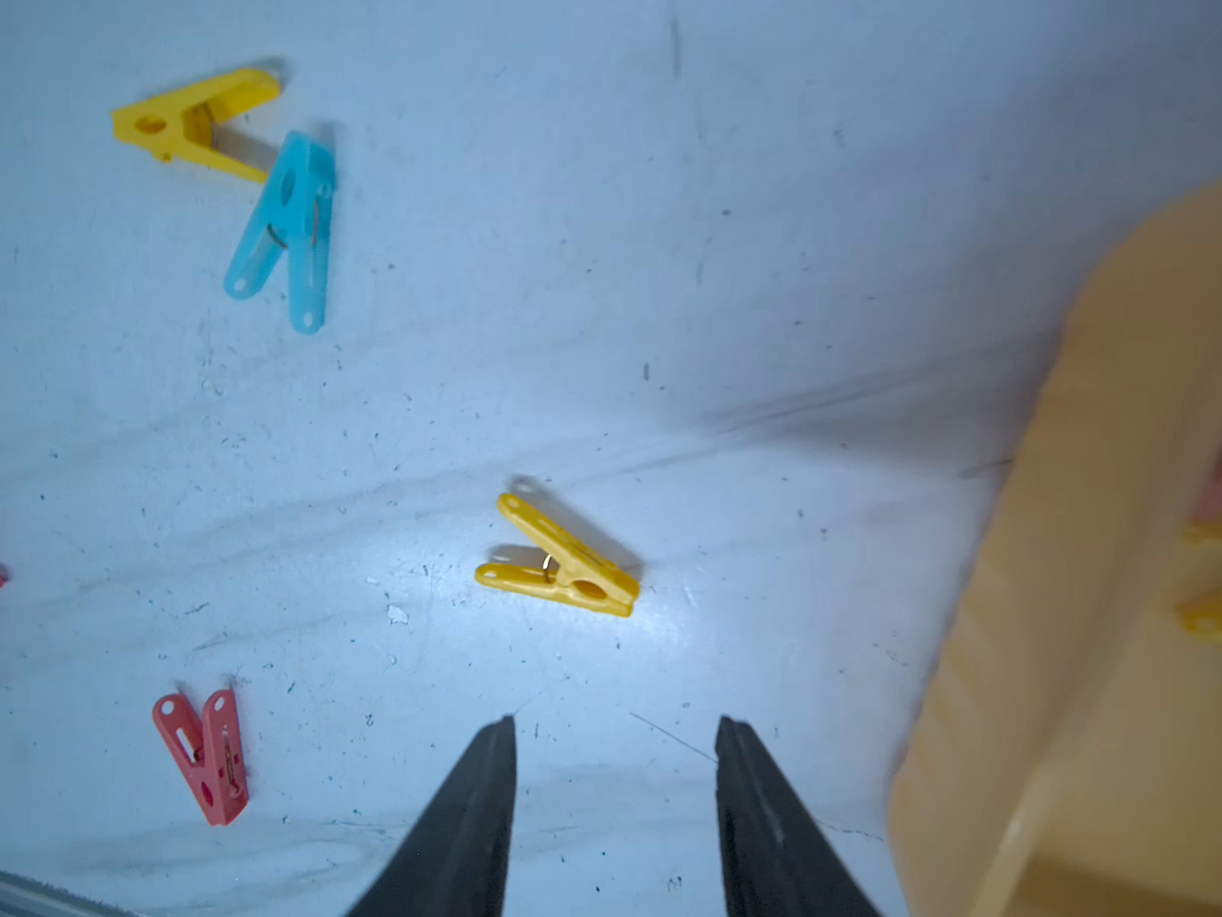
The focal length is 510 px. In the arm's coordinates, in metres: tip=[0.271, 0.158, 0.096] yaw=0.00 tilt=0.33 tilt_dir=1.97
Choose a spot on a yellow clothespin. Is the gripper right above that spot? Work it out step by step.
Yellow clothespin: pixel (591, 584)
Going straight down, the gripper lands at: (654, 572)
Error right in the image ~ -0.022 m
Error up in the image ~ -0.004 m
Image right, in the arm's axes = (cos(yaw), sin(yaw)) = (cos(0.00), sin(0.00)) = (1.000, 0.000)
Image up, in the arm's axes = (-sin(yaw), cos(yaw)) = (0.000, 1.000)
Move = error right * image right + error up * image up = -0.022 * (1.000, 0.000) + (-0.004) * (0.000, 1.000) = (-0.022, -0.004) m
New position = tip + move = (0.271, 0.158) + (-0.022, -0.004) = (0.249, 0.154) m
Length of the move = sqrt((-0.022)**2 + (-0.004)**2) = 0.022 m
Lined up (within 0.02 m)? 0.022 >= 0.02, so no
